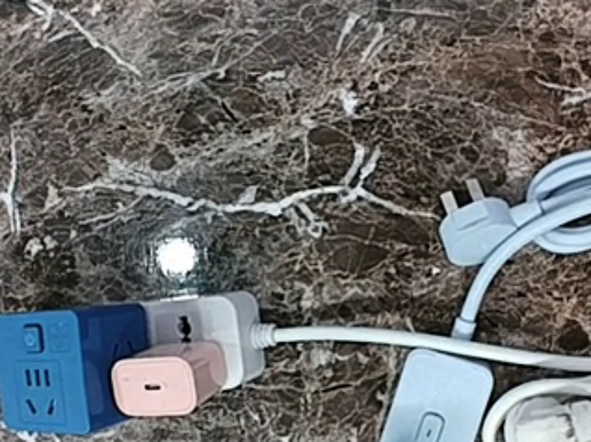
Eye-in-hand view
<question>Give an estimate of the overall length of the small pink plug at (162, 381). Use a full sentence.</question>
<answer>Lengthwise, the small pink plug at (162, 381) comes in at around 54 millimetres.</answer>
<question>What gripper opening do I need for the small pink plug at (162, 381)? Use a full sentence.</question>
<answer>The small pink plug at (162, 381) has a width of 32 millimetres.</answer>
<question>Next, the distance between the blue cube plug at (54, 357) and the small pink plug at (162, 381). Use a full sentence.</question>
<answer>The Euclidean distance from the blue cube plug at (54, 357) to the small pink plug at (162, 381) measures 53 millimetres.</answer>
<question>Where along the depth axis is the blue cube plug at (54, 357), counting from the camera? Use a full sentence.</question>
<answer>The picture puts the blue cube plug at (54, 357) at a depth of 278 millimetres.</answer>
